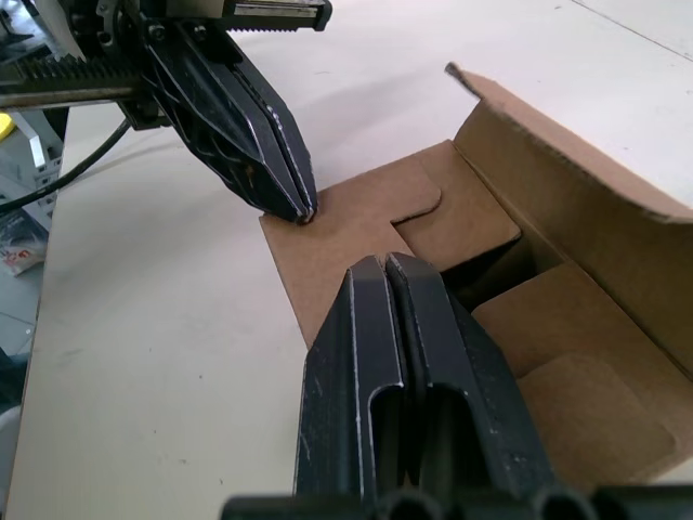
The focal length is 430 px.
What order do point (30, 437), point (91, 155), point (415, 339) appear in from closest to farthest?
point (415, 339) → point (30, 437) → point (91, 155)

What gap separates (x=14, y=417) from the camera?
0.578 ft

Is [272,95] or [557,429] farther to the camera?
[272,95]

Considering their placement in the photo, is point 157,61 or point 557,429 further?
point 157,61

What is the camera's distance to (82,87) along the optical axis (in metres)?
0.130

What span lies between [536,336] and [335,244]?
0.057 m

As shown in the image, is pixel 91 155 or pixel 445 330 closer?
pixel 445 330

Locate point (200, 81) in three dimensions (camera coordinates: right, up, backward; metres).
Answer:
(-0.044, 0.053, -0.126)

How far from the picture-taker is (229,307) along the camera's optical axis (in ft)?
0.630

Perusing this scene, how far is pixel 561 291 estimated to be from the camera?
0.318 feet

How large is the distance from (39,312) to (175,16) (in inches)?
6.56

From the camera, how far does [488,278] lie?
0.121 m

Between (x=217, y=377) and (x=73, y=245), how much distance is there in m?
0.134

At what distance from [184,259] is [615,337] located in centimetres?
18.9

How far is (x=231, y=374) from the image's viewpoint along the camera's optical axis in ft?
0.561

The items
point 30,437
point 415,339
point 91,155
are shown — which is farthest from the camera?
point 91,155

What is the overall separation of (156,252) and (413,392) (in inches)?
7.71

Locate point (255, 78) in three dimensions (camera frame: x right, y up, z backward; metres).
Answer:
(-0.029, 0.058, -0.135)

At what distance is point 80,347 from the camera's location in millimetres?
193

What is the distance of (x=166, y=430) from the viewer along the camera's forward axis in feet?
0.527

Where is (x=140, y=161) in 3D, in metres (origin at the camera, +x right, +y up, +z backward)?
(-0.135, 0.062, -0.275)

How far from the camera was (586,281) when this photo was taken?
97 millimetres

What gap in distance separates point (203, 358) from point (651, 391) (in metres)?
0.155
